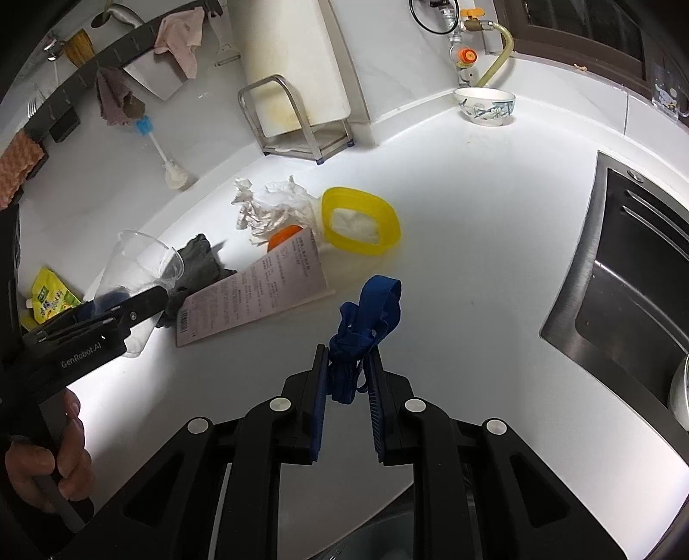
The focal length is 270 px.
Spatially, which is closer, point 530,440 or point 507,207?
point 530,440

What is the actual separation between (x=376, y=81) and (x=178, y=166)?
1.332 feet

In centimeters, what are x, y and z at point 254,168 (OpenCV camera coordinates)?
(-19.1, -26.0, 48.4)

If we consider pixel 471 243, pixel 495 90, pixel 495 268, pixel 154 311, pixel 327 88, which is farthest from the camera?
pixel 495 90

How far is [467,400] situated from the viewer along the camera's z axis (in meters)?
0.141

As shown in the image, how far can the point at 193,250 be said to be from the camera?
29.5cm

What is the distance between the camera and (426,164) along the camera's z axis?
310mm

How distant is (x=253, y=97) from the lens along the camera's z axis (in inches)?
15.58

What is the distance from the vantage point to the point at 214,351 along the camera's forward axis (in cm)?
21.9

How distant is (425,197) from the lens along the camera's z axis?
266 millimetres

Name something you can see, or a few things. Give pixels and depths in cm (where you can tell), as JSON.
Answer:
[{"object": "sink", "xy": [637, 276]}, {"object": "yellow container", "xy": [362, 222], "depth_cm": 26.8}, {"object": "knotted blue strap", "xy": [366, 319], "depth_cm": 11.8}, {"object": "cup", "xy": [138, 272], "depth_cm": 16.2}, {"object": "yellow-green packet", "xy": [50, 297]}]

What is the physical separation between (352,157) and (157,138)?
15.15 inches

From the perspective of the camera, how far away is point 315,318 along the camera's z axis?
211mm

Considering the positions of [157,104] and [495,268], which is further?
[157,104]

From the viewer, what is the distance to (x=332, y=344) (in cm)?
11.7

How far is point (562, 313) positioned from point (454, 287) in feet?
0.298

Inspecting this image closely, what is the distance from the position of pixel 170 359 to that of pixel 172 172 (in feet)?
1.270

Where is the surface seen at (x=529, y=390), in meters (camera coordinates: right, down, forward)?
(0.115, 0.061, 0.130)
